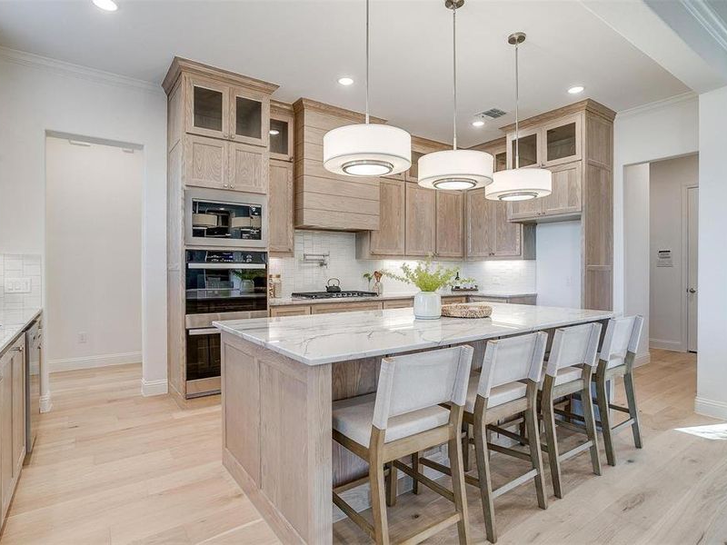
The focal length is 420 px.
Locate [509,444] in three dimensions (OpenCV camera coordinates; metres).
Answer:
(0.99, 1.17, 2.85)

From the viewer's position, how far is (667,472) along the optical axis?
245cm

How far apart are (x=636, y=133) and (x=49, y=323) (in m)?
6.92

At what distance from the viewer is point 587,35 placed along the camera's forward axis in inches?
124

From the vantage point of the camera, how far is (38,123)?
353cm

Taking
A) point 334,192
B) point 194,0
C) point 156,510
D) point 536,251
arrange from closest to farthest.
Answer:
point 156,510
point 194,0
point 334,192
point 536,251

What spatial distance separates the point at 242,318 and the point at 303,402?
95.9 inches

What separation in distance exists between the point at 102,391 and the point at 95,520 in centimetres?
247

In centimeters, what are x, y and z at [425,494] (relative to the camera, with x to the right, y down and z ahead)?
(33, 119, 226)

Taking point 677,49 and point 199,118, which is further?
point 199,118

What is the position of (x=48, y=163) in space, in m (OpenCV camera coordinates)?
(-3.65, -1.27, 4.94)

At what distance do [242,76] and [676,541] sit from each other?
433cm

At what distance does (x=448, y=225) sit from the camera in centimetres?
588

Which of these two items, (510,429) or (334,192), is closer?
(510,429)

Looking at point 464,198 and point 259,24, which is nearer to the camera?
point 259,24

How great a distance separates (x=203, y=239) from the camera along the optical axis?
3.70 metres

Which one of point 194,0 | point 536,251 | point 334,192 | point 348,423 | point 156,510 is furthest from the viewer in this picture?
point 536,251

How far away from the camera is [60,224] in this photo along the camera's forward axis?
5005 mm

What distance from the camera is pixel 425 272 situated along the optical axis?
2.68 m

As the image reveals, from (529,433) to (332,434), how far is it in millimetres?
1043

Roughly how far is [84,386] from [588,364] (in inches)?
182

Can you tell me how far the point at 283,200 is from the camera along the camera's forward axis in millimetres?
4499

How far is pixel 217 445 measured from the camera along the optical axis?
9.60 ft
